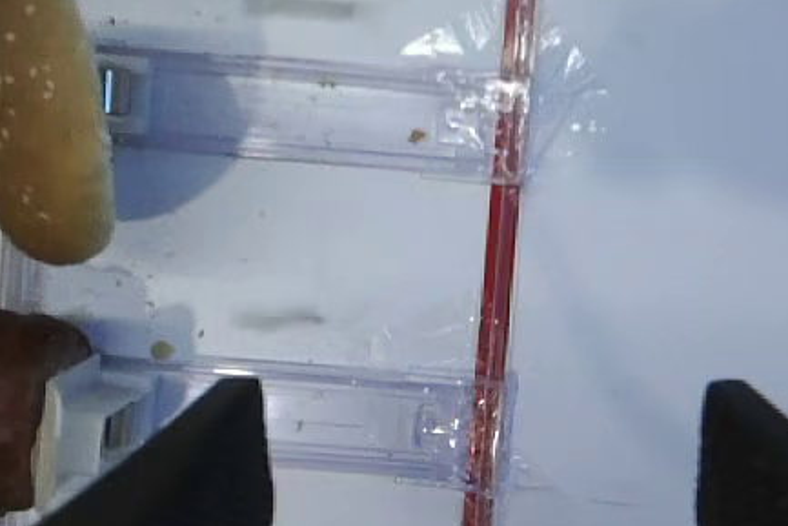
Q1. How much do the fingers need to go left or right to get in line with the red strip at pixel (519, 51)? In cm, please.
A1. 1.4 cm right

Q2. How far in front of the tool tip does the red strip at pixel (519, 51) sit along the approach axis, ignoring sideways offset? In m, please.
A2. 0.210 m

